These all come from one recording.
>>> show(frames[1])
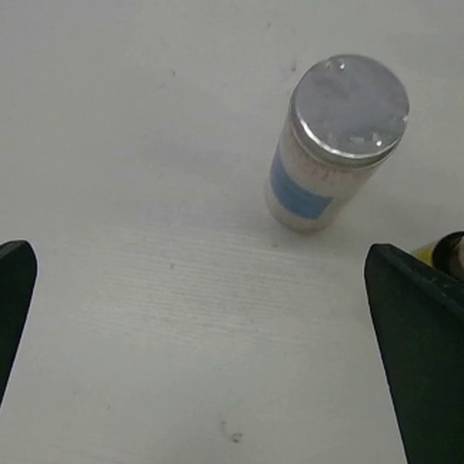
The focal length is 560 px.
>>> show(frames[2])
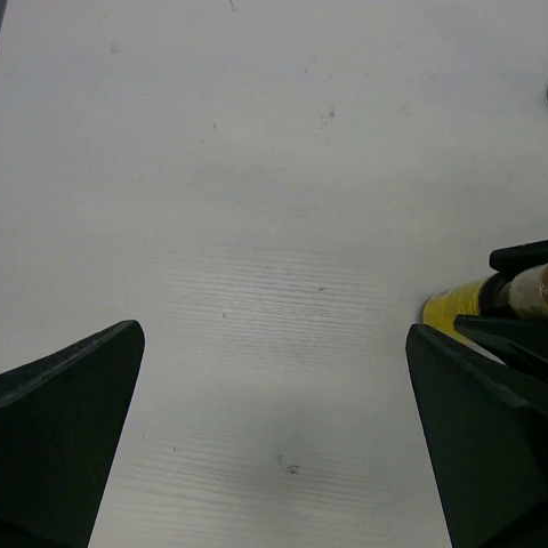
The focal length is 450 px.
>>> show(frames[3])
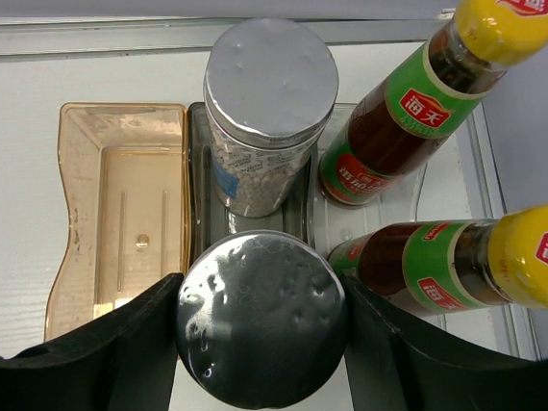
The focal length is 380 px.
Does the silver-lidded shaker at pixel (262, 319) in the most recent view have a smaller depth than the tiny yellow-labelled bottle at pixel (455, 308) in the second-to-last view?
Yes

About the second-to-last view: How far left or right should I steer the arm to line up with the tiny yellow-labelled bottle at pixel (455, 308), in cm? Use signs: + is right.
10.2

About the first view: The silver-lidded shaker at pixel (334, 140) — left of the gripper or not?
No

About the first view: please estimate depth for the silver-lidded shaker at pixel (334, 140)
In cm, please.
26.3

